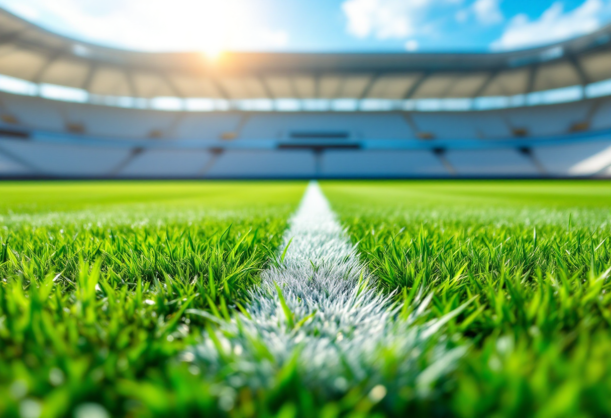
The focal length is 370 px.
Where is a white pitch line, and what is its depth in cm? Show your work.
Pixel: (324, 319)
Edges: (219, 321), (461, 350)
Span in the image = sqrt((461 - 219)**2 + (350 - 321)**2) = 244 px
Real span ~ 12.0 cm
Depth = focal length * real span / span in the image = 370 * 12.0 / 244 = 18.2 cm
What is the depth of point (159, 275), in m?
0.20
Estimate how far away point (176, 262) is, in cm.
20.0
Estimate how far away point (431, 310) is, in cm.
18.6
